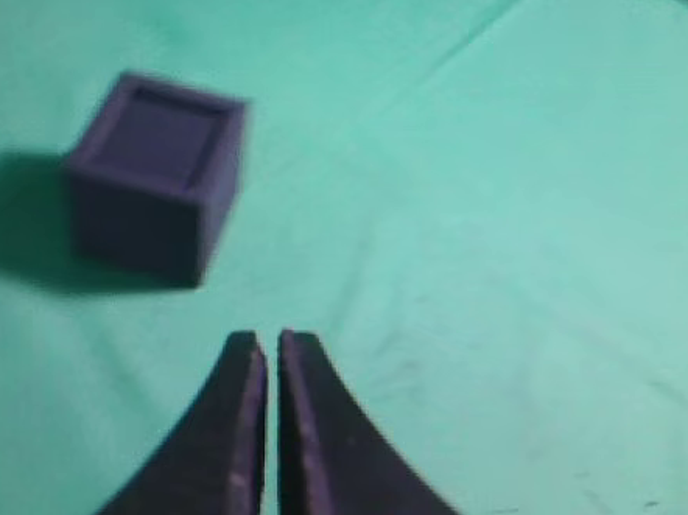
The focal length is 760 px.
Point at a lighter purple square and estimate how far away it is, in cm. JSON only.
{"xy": [173, 136], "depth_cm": 41.9}
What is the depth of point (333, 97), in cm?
56.8
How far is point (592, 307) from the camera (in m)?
0.461
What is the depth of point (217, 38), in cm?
60.4
